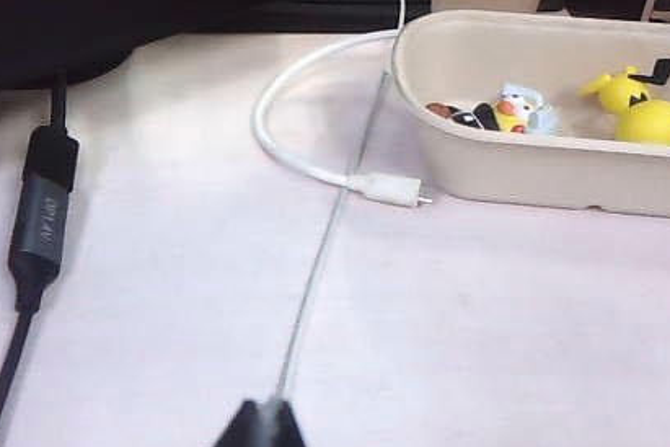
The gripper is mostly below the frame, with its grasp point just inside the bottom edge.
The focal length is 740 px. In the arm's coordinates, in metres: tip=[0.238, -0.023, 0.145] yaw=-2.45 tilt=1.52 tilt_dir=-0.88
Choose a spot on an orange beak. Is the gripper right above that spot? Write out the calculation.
Orange beak: pixel (509, 106)
Going straight down, the gripper lands: below the image
Error right in the image ≈ 0.090 m
Error up in the image ≈ 0.237 m
Image right, in the arm's axes = (cos(yaw), sin(yaw)) = (cos(-2.45), sin(-2.45)) = (-0.770, -0.638)
Image up, in the arm's axes = (-sin(yaw), cos(yaw)) = (0.638, -0.770)
Move = error right · image right + error up · image up = 0.090 · (-0.770, -0.638) + 0.237 · (0.638, -0.770) = (0.082, -0.240) m
New position = tip + move = (0.238, -0.023) + (0.082, -0.240) = (0.320, -0.263) m
Distance to move = √(0.082² + (-0.240)²) = 0.254 m
Lined up (within 0.02 m)? 0.254 ≥ 0.02, so no
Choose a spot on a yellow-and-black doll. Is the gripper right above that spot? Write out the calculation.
Yellow-and-black doll: pixel (654, 116)
Going straight down, the gripper lands: below the image
Error right in the image ≈ 0.157 m
Error up in the image ≈ 0.236 m
Image right, in the arm's axes = (cos(yaw), sin(yaw)) = (cos(-2.45), sin(-2.45)) = (-0.770, -0.638)
Image up, in the arm's axes = (-sin(yaw), cos(yaw)) = (0.638, -0.770)
Move = error right · image right + error up · image up = 0.157 · (-0.770, -0.638) + 0.236 · (0.638, -0.770) = (0.030, -0.282) m
New position = tip + move = (0.238, -0.023) + (0.030, -0.282) = (0.268, -0.305) m
Distance to move = √(0.030² + (-0.282)²) = 0.284 m
Lined up (within 0.02 m)? 0.284 ≥ 0.02, so no
